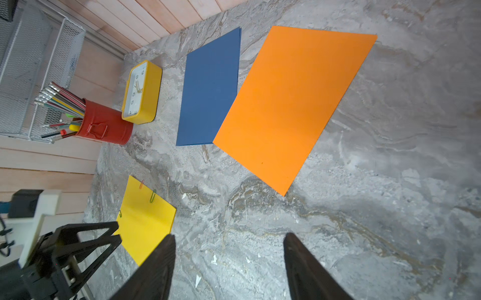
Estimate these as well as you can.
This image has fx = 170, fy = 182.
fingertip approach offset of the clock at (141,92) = 37 cm
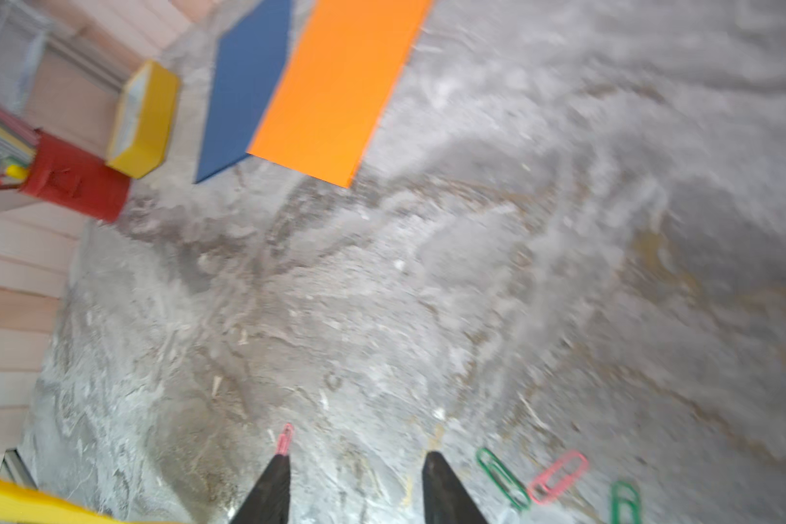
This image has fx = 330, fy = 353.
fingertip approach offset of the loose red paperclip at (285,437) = 10 cm
